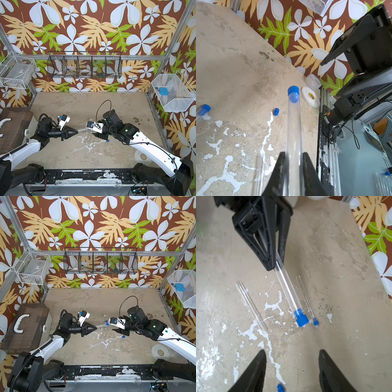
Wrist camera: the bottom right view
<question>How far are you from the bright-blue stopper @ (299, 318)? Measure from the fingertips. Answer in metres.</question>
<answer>From the end effector fingertips to the bright-blue stopper @ (299, 318) it is 0.052 metres.</answer>
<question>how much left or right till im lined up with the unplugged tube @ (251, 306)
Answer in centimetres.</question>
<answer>The left/right gap between the gripper fingers and the unplugged tube @ (251, 306) measures 11.5 centimetres to the left.</answer>
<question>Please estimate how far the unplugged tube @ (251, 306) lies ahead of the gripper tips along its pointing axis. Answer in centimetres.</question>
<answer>The along-axis distance from the fingertips to the unplugged tube @ (251, 306) works out to 19.3 centimetres.</answer>
